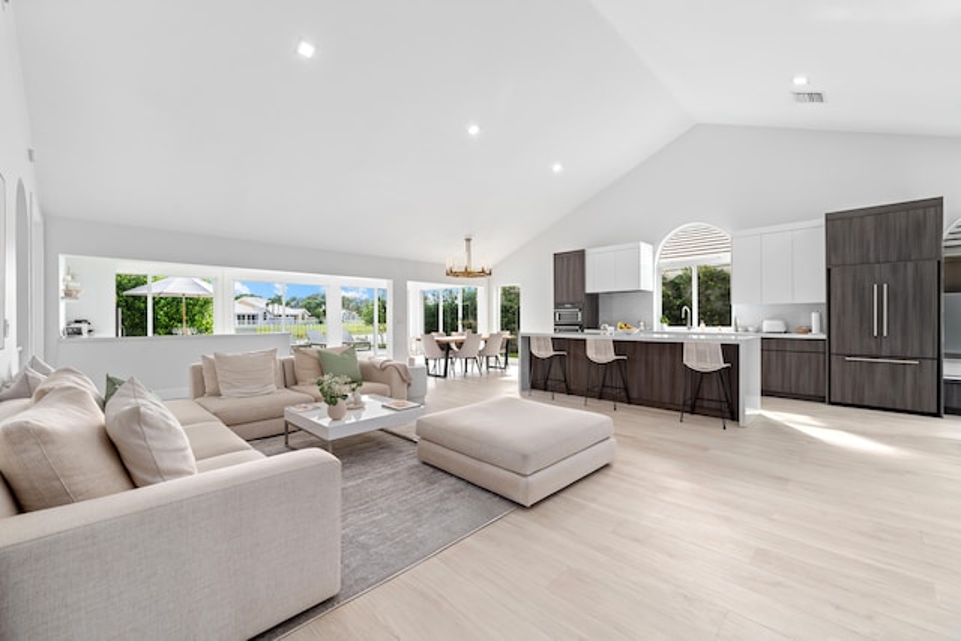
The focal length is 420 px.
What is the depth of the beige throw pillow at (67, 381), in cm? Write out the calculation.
Opposite edges: (34, 391), (103, 400)
Actual size ≈ 38.0 cm
Size in pixels = √((103 − 34)² + (400 − 391)²) = 70 px
Depth = focal length × actual size ÷ size in pixels = 420 × 38.0 ÷ 70 = 228.0 cm
